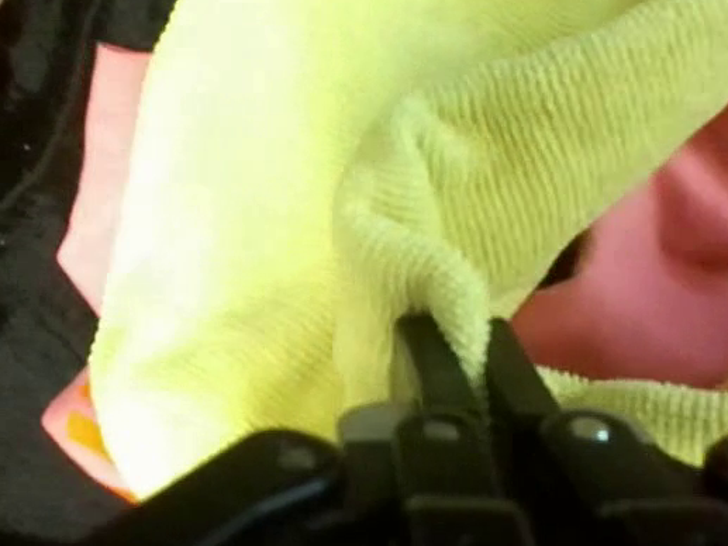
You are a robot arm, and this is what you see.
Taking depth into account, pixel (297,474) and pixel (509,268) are 82 mm apart.
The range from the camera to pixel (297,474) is 116 mm.
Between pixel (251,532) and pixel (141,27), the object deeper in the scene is pixel (141,27).
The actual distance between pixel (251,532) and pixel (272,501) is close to 5 mm.
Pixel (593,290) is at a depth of 244 mm.
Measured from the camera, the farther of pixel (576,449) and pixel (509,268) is pixel (509,268).
